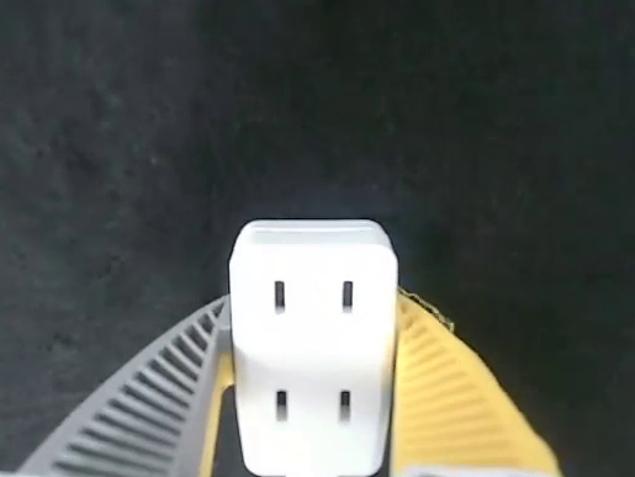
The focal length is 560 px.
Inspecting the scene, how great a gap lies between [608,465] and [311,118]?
111 millimetres

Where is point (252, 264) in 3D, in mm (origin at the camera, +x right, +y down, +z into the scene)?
(-12, 5, 104)

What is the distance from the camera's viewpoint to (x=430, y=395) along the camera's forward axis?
0.096 metres

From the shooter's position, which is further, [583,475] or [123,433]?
[583,475]

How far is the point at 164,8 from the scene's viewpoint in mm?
109

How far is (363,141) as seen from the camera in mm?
118

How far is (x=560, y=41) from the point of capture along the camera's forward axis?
11.5cm

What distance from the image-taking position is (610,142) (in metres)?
0.121

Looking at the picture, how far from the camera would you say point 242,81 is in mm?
113

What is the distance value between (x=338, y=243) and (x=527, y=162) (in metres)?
0.047

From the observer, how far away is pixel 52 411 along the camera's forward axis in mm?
131

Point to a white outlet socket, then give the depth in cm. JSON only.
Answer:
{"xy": [313, 359], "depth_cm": 10.9}

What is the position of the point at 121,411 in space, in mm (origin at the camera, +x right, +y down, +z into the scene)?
(-31, 27, 89)

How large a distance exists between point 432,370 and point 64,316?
0.081m

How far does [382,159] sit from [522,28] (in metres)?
0.037

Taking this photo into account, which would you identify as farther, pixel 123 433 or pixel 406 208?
pixel 406 208

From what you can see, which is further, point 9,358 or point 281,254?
point 9,358

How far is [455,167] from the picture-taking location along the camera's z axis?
4.74 inches
